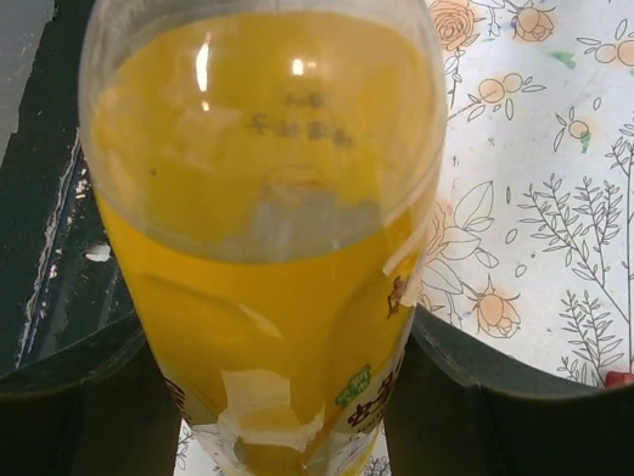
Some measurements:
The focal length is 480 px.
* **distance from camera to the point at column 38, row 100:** 29.4 centimeters.
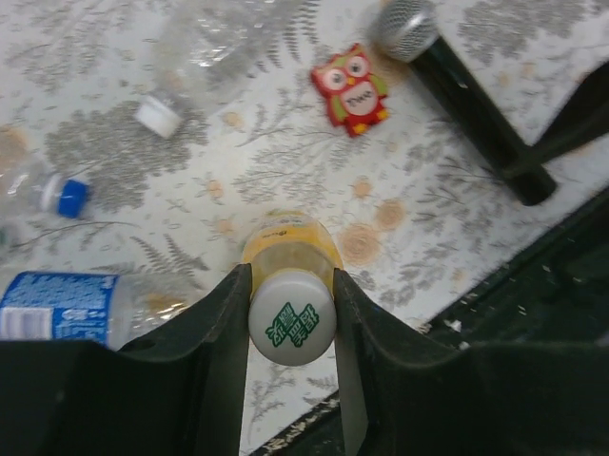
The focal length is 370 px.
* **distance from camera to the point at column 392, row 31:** 30.1 centimeters.
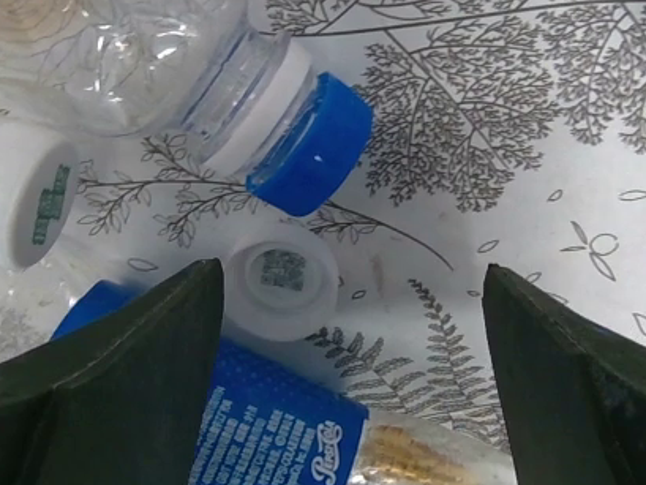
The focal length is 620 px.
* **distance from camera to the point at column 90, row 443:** 8.4 centimeters.
